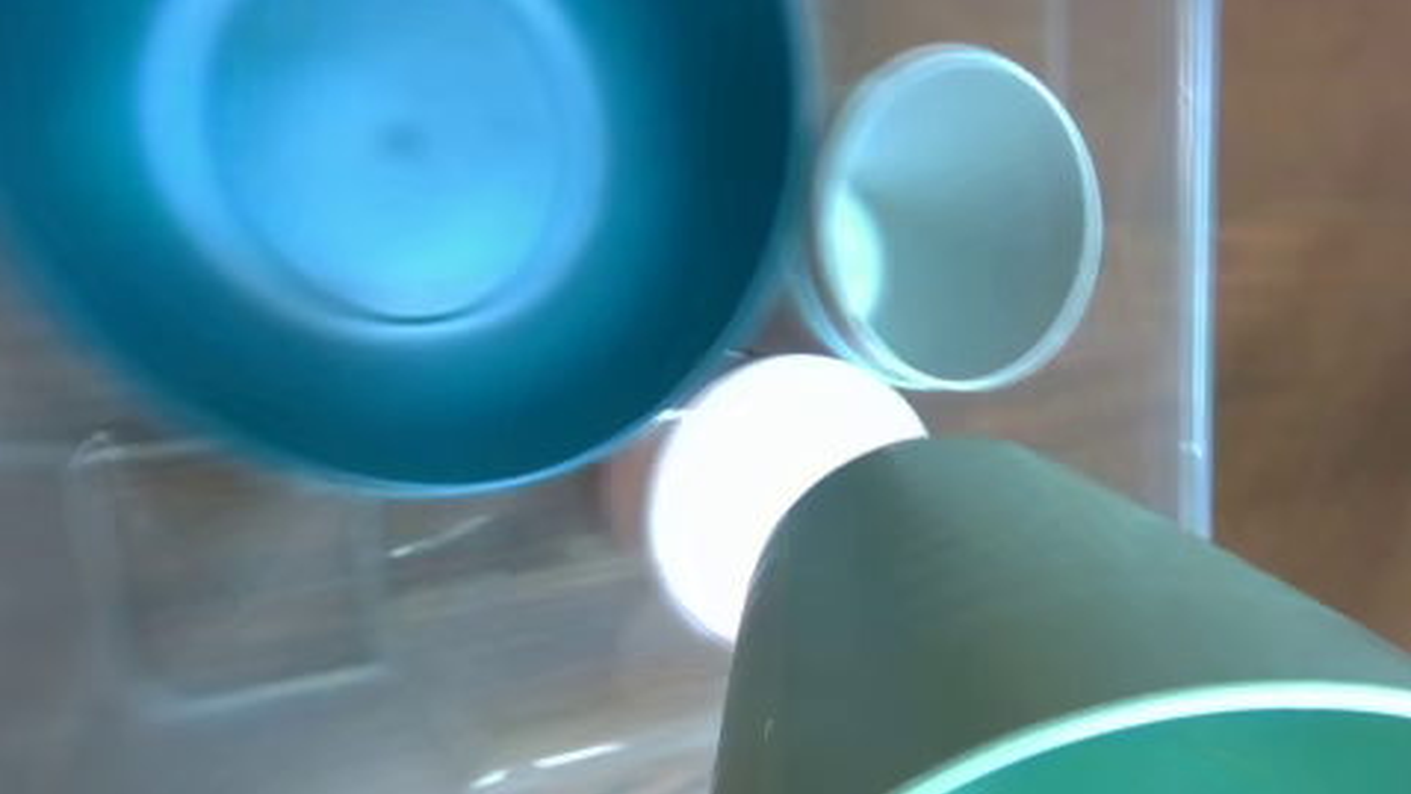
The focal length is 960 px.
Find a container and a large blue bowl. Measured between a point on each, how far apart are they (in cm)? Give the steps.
Container: pixel (243, 730), depth ≈ 27.6 cm
Large blue bowl: pixel (394, 213), depth ≈ 25.0 cm
Gap across the image ≈ 15.0 cm
Depth gap = 27.6 - 25.0 = 2.6 cm
Straight-line distance = sqrt(gap across the image^2 + depth gap^2) = sqrt(15.0^2 + 2.6^2) = 15.2 cm
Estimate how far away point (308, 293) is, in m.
0.246
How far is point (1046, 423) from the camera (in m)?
0.380
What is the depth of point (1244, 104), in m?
0.399
